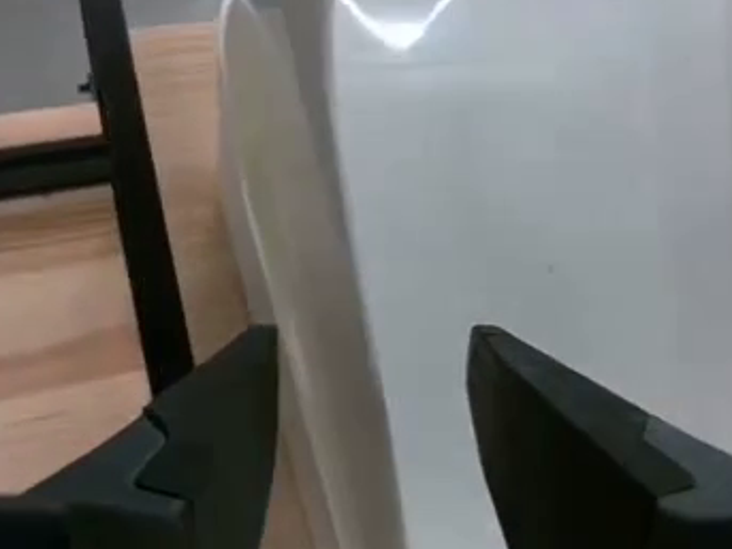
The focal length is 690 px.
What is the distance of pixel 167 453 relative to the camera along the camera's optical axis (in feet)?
0.220

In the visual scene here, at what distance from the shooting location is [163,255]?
18.2cm

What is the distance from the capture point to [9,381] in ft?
1.050

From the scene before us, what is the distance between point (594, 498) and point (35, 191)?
13.02 inches

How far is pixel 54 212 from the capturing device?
1.109 feet

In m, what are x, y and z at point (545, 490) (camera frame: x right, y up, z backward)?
(0.021, -0.025, -0.084)

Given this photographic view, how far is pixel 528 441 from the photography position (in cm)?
8.7

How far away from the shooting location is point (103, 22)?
0.625ft

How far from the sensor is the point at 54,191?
1.111 ft

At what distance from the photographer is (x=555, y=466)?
80 mm

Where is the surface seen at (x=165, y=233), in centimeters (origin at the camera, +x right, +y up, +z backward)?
(-5.4, 1.1, -18.3)

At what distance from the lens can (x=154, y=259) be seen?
182mm

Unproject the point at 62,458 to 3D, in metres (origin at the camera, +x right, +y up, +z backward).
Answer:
(-0.143, -0.086, -0.319)
